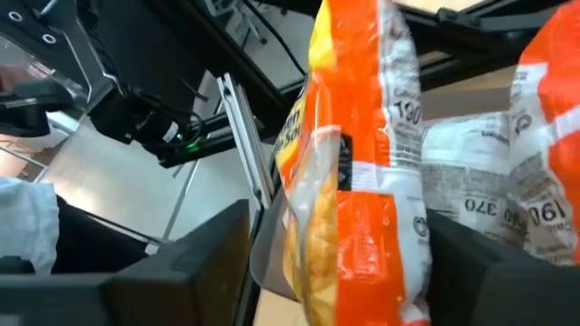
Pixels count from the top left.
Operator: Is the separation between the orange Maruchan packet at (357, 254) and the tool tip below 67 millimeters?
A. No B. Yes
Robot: B
